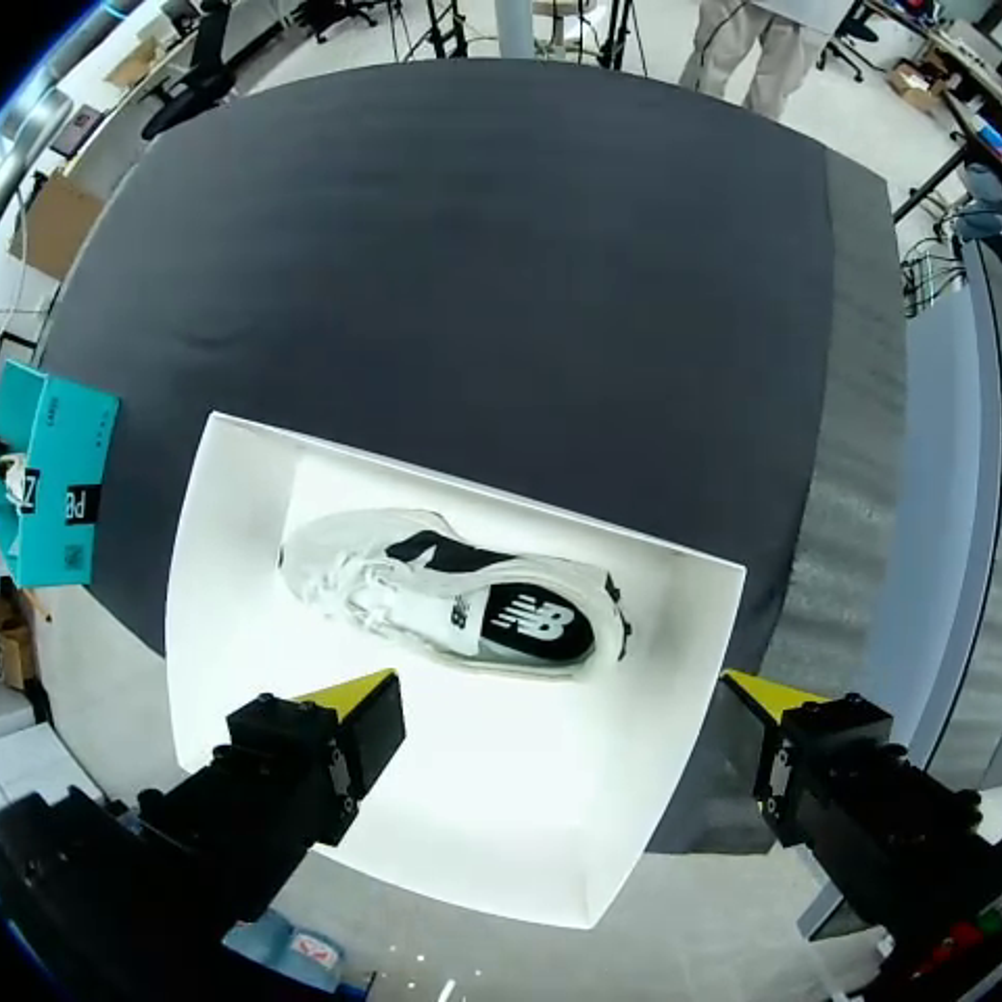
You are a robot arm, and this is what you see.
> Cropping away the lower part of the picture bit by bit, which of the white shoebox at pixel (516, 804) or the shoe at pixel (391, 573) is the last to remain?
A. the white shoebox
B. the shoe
B. the shoe
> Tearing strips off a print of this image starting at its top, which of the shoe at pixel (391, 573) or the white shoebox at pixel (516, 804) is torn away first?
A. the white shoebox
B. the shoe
B. the shoe
